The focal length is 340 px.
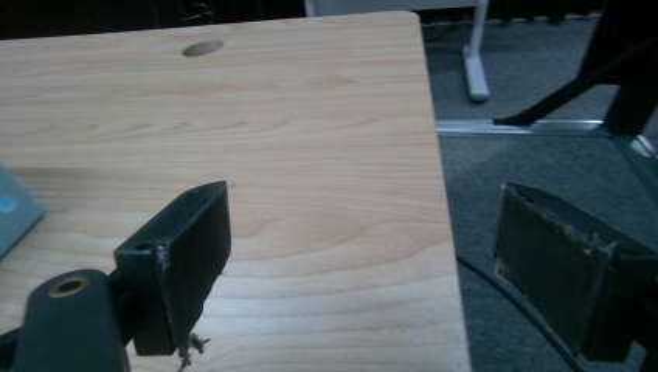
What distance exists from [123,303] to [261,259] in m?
0.10

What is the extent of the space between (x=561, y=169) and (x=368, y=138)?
3.400 ft

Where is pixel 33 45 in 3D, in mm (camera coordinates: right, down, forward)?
(-427, -203, 486)

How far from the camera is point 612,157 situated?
3.366ft

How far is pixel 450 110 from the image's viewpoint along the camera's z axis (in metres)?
1.27

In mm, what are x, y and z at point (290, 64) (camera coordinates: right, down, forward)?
(-37, -121, 337)

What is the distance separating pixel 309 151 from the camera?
8.94 inches

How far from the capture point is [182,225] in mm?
72

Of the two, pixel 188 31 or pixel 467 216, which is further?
pixel 467 216

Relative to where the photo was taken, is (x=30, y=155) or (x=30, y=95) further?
(x=30, y=95)

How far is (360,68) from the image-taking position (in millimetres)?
311

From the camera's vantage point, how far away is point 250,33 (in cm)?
41.9

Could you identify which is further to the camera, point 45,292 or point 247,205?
point 247,205

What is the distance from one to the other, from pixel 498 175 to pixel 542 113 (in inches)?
11.08

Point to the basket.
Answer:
[13, 210]

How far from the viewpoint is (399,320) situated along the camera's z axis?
0.14 m

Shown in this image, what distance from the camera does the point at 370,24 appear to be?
39.6 centimetres

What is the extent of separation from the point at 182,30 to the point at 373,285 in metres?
0.46
